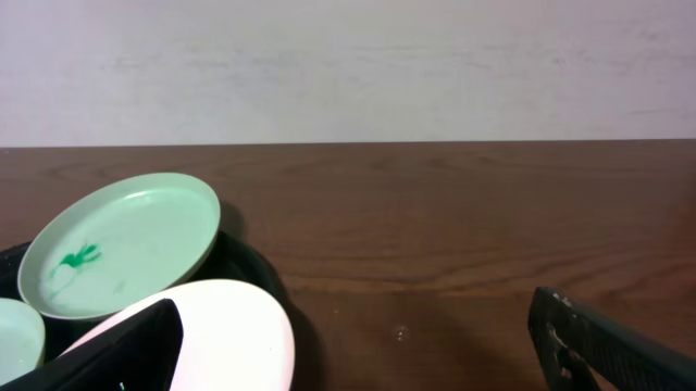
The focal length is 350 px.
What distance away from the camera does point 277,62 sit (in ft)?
1.76

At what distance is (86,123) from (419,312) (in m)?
0.65

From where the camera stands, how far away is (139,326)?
0.259ft

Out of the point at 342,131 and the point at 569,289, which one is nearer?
the point at 569,289

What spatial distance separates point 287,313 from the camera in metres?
0.31

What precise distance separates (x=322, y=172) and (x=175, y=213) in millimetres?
210

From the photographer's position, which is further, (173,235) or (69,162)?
(69,162)

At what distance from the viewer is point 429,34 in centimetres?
50.2

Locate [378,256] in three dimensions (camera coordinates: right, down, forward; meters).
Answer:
(0.035, 0.065, 0.364)

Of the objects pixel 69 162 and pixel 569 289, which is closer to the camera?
pixel 569 289

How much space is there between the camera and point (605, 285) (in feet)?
1.04

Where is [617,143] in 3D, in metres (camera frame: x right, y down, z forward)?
(0.442, -0.082, 0.567)

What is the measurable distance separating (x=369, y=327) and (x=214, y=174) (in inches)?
13.73

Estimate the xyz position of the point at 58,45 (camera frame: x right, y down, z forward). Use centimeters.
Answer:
(-44.9, -23.4, 54.7)

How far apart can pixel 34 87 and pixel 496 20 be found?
743 millimetres

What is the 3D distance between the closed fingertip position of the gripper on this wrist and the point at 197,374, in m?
0.20

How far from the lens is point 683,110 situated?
1.762 feet

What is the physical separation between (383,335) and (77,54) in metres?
0.62

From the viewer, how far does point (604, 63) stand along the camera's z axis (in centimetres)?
50.8

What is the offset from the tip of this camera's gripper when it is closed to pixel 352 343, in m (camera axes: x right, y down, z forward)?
(0.007, 0.085, 0.186)

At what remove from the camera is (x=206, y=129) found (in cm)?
60.7

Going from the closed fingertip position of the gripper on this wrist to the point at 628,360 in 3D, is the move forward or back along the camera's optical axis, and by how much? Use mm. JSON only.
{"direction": "back", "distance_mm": 32}

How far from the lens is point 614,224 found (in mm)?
391

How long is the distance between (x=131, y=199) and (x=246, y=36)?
28.5cm

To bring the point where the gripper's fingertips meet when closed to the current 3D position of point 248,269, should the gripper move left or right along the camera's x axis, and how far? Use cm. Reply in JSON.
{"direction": "left", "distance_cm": 9.5}
